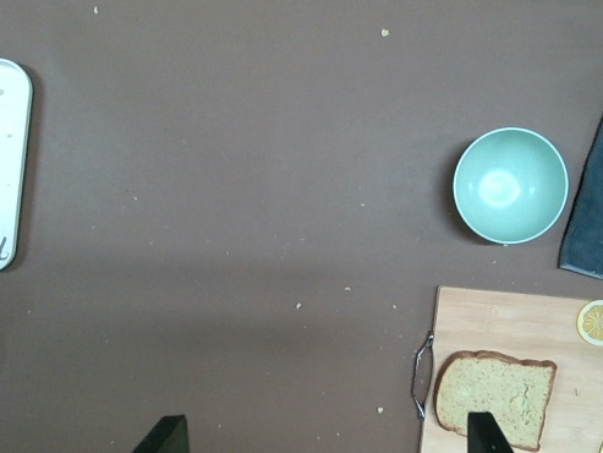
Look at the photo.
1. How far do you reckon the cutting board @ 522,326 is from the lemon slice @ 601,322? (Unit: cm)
9.9 centimetres
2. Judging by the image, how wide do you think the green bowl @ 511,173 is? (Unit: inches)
5.1 inches
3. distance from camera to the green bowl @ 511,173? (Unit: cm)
57.9 centimetres
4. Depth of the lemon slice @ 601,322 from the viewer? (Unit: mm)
596 millimetres
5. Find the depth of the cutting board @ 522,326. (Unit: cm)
59.9 centimetres
